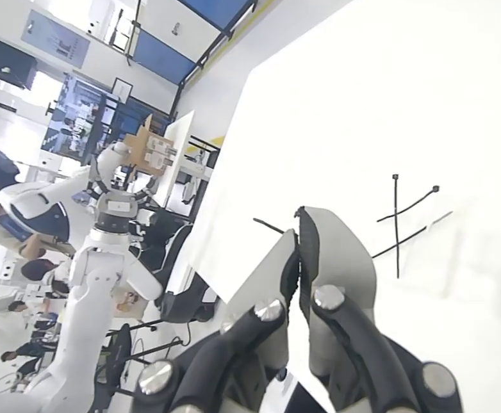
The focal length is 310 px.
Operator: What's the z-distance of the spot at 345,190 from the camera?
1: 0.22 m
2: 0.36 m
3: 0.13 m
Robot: 2
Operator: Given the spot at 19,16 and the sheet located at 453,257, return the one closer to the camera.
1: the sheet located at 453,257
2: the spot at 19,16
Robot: 1
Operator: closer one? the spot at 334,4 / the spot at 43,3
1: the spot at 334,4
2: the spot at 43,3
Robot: 1
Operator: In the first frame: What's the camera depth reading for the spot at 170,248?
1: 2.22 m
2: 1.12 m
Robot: 1
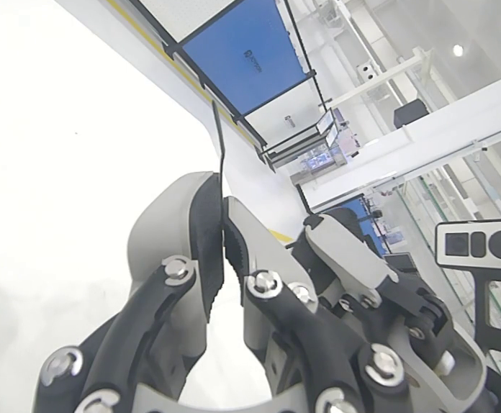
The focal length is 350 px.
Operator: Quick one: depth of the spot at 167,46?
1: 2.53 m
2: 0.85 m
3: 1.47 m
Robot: 1
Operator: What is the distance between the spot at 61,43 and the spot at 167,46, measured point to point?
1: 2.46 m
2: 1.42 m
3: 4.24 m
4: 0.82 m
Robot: 1
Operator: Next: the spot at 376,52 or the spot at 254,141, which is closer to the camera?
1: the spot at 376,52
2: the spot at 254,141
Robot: 2
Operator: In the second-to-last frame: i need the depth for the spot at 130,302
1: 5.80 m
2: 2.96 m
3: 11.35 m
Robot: 2
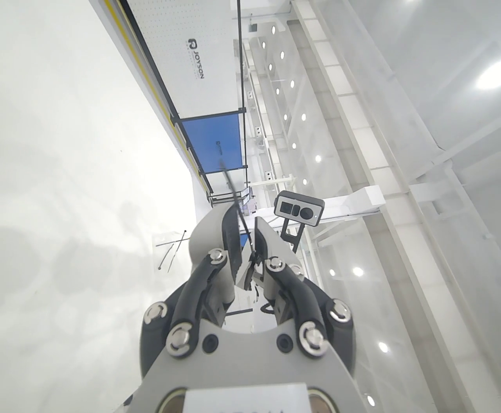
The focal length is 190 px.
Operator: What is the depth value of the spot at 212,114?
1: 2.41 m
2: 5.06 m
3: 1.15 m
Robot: 1
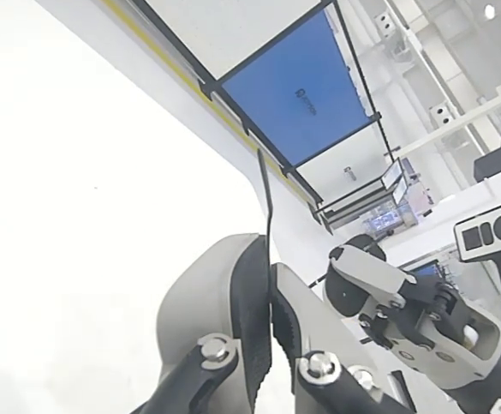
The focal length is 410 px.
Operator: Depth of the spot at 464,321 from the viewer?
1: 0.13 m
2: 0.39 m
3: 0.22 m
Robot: 3
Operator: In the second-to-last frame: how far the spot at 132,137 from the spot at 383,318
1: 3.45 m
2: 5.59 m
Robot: 2
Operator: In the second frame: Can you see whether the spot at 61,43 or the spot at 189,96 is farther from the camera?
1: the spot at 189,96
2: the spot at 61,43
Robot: 1
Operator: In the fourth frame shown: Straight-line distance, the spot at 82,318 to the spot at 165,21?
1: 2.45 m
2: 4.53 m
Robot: 1
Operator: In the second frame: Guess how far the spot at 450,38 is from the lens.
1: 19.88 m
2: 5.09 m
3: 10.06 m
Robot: 2
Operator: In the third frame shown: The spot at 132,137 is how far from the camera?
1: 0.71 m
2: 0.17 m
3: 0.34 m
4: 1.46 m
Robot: 3
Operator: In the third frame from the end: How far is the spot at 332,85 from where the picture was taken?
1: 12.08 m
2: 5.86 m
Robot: 2
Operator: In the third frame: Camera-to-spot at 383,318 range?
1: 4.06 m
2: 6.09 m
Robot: 1
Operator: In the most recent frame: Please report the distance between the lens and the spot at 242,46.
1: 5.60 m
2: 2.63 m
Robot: 2
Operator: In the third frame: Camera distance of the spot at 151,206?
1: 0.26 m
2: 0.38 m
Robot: 2
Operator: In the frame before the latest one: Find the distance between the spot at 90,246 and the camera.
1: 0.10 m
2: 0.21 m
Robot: 2
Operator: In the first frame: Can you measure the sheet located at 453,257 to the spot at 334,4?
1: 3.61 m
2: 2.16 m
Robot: 2
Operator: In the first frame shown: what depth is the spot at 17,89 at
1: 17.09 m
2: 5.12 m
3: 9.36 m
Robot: 2
